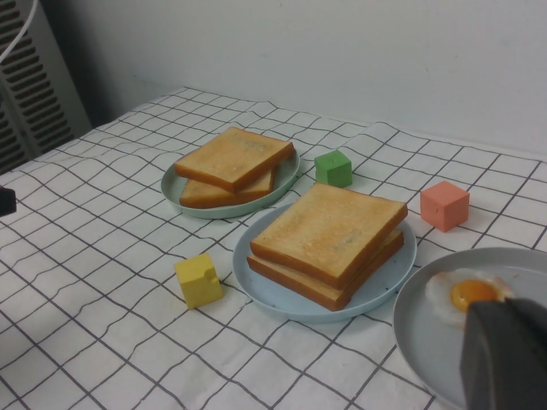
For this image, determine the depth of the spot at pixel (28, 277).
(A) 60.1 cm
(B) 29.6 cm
(A) 60.1 cm
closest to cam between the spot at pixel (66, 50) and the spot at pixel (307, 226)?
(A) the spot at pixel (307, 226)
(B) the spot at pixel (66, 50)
(A) the spot at pixel (307, 226)
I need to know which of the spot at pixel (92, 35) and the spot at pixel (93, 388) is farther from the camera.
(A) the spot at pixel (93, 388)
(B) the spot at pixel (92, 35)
(B) the spot at pixel (92, 35)
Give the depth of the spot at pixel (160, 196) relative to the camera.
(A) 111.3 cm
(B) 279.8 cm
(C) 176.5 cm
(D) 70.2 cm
(D) 70.2 cm
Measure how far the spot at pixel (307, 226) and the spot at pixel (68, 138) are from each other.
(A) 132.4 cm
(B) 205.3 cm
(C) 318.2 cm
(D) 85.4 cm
(D) 85.4 cm
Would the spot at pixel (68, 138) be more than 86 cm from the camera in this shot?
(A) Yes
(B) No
(A) Yes
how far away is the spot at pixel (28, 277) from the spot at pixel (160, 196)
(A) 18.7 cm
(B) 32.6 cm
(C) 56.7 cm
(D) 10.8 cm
(A) 18.7 cm
